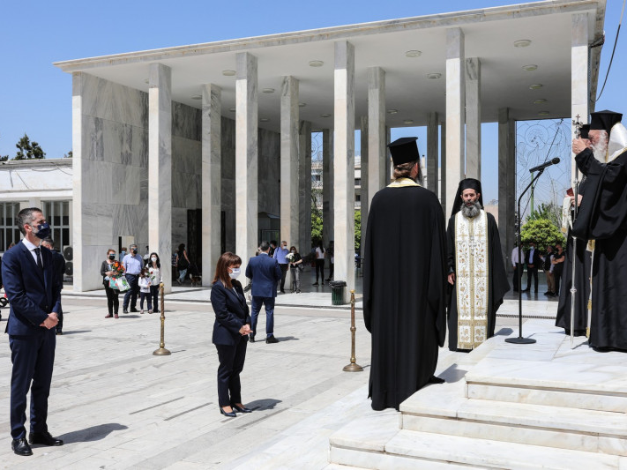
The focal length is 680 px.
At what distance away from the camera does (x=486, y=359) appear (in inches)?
245

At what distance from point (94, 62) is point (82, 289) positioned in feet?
24.0

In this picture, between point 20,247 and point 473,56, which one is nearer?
point 20,247

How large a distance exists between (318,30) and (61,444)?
1507 cm

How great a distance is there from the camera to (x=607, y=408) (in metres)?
4.91

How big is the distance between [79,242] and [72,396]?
1491 cm

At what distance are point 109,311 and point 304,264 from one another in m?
16.9

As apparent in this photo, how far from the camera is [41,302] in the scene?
5846mm

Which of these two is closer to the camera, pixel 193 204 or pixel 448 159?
pixel 448 159

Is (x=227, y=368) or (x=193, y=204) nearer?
(x=227, y=368)

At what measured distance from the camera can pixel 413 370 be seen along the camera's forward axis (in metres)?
5.39

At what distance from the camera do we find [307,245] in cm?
3259

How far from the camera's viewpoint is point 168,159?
848 inches

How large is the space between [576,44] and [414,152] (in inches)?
513

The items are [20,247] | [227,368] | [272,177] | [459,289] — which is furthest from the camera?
[272,177]

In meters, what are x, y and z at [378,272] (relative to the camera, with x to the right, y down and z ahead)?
(0.53, 0.31, 5.51)

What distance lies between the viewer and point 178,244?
27.6m

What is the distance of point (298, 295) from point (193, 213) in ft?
29.0

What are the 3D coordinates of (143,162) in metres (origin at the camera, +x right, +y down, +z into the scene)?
(-6.31, -2.68, 25.03)

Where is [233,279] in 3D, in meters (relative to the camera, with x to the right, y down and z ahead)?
(-0.85, 0.48, 7.18)

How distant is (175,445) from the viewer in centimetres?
599

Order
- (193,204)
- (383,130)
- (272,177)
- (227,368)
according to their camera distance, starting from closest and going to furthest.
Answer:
(227,368) < (383,130) < (193,204) < (272,177)

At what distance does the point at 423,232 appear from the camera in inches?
212
